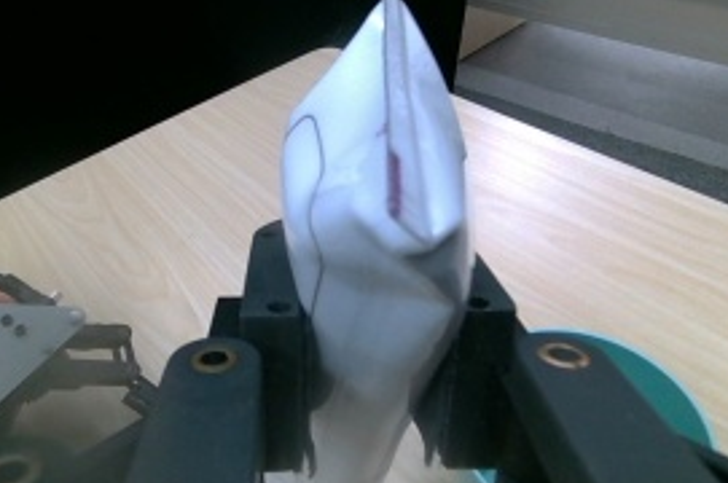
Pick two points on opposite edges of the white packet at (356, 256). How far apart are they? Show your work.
Real size ≈ 2.4 cm
Edges: (288, 253), (471, 263)
Size in the image = √((471 - 288)² + (263 - 253)²) = 183 px
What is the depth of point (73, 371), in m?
0.311
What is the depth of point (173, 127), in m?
0.628
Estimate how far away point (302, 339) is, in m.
0.079
